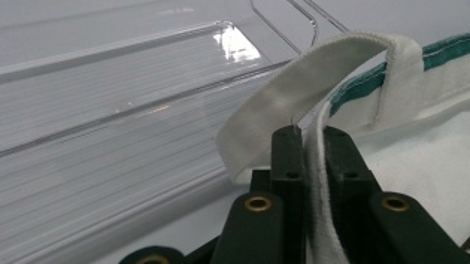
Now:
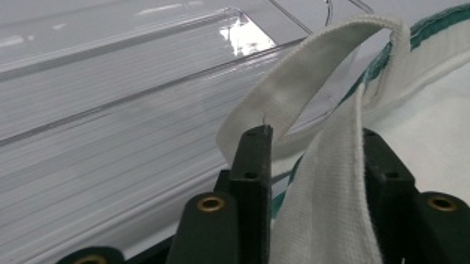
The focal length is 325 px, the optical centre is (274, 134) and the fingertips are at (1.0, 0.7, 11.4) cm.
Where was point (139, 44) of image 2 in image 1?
[133, 52]
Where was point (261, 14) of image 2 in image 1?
[253, 28]
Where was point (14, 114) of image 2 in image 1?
[6, 117]
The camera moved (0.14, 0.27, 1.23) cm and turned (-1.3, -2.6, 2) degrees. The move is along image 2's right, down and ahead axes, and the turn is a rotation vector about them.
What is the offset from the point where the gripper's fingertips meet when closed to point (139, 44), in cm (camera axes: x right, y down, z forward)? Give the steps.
In image 1: (133, 52)
Lens distortion: small
With the camera's turn undone = (133, 52) rotated by (1.3, 2.6, -2) degrees = (147, 50)
Disparity in x = 147 - 139 = 8 px, too small to triangulate
Estimated depth ~ 26.2 cm
Right of the camera ~ -11.0 cm
Down from the camera ~ -7.4 cm
Offset = (right, down, depth) - fingertips = (-11.0, -7.4, 26.2) - (1.0, 0.7, 11.4) = (-12.0, -8.1, 14.8) cm
Is that point where the fingertips would close? no
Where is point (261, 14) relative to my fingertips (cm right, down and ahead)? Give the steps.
In image 1: (253, 28)
Lens distortion: small
With the camera's turn undone = (253, 28) rotated by (1.3, 2.6, -2) degrees = (264, 21)
Disparity in y = 21 - 14 = 7 px, too small to triangulate
Estimated depth ~ 30.9 cm
Right of the camera = (x - centre x) * depth / focal length = (261 - 274) * 30.9 / 325 = -1.2 cm
Down from the camera = (y - centre y) * depth / focal length = (14 - 134) * 30.9 / 325 = -11.4 cm
Offset = (right, down, depth) - fingertips = (-1.2, -11.4, 30.9) - (1.0, 0.7, 11.4) = (-2.2, -12.1, 19.5) cm
Is that point where the fingertips would close? no
